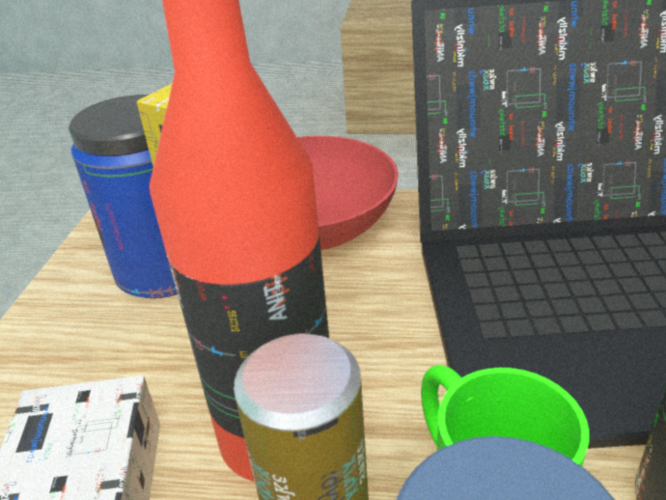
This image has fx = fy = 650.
Depth reading at the surface at (253, 290)?
Answer: 0.297 meters
Where along the depth axis is the laptop at (577, 183), counting from the camera?
Answer: 0.534 meters
Estimate how far from the lens the can at (306, 436) is.
Answer: 0.253 meters
Compare the surface at (126, 344) with the surface at (653, 407): which one is closer to the camera?
Answer: The surface at (653, 407)
